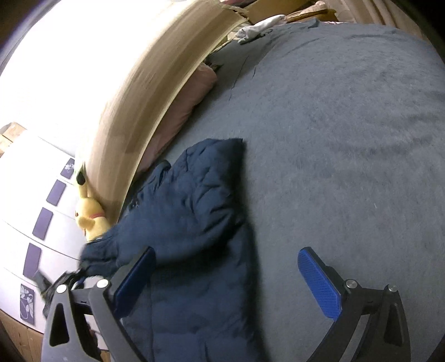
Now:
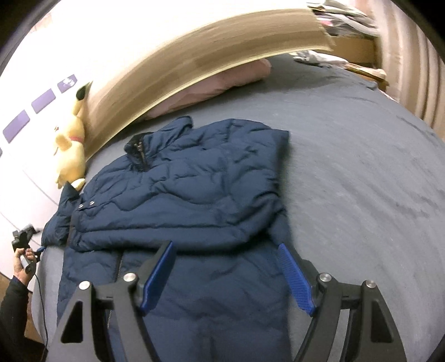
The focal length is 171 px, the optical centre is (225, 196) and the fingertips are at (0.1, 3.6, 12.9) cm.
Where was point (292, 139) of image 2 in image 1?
[240, 139]
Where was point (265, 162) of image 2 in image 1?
[213, 180]
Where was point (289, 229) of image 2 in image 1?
[249, 236]
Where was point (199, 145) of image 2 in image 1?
[172, 185]
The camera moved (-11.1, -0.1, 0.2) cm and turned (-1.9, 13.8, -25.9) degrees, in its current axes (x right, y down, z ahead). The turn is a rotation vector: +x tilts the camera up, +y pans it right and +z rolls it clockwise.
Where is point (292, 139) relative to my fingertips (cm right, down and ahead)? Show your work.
Match in image 1: (240, 139)
Lens distortion: small
Without the rotation = (240, 139) rotated by (1.9, -13.8, 25.9) degrees = (225, 137)
Parallax in x = 225 - 292 = -67 px
Pixels from centre = 225 - 225 = 0 px
Depth = (focal length × move right - pixels from centre × move ahead) / parallax = (171 × (-11.1) - 0 × 0.2) / (-67) = (-1898.1 - 0) / (-67) = -1898.1 / (-67) = 28.3 cm
Right of the camera ≈ 12.4 cm
Down from the camera ≈ -10.4 cm
From the fingertips = (right, down, depth) - fingertips = (12.4, -10.4, 28.3) - (0.1, 3.6, 12.9) = (12.3, -14.0, 15.4) cm
If I closed now, would that point be between the fingertips? no
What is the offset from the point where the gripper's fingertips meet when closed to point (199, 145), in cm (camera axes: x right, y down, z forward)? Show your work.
Match in image 1: (172, 185)
Lens distortion: small
Without the rotation = (172, 185) rotated by (1.9, -13.8, 25.9) degrees = (136, 144)
Parallax in x = 136 - 199 = -63 px
Pixels from centre = 136 - 225 = -89 px
Depth = (focal length × move right - pixels from centre × move ahead) / parallax = (171 × (-11.1) - (-89) × 0.2) / (-63) = (-1898.1 - (-17.8)) / (-63) = -1880.3 / (-63) = 29.8 cm
Right of the camera ≈ -4.7 cm
Down from the camera ≈ -9.3 cm
From the fingertips = (right, down, depth) - fingertips = (-4.7, -9.3, 29.8) - (0.1, 3.6, 12.9) = (-4.8, -12.9, 16.9) cm
If I closed now, would that point be between the fingertips? no
